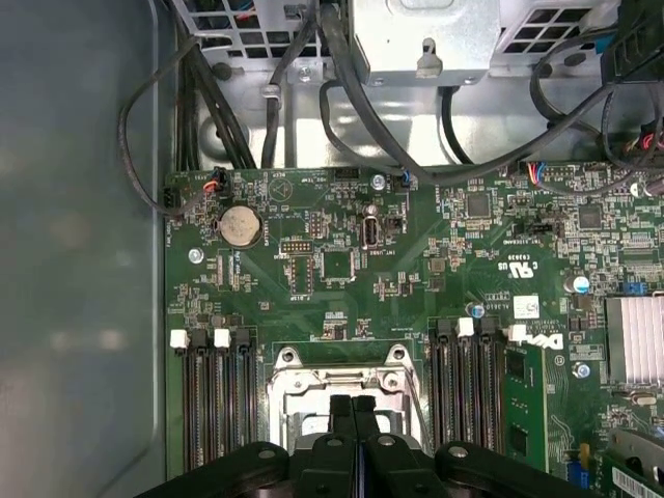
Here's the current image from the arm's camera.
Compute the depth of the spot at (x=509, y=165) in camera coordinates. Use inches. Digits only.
8.2
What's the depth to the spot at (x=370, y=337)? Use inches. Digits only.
8.2
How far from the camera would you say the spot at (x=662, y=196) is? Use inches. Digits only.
8.4
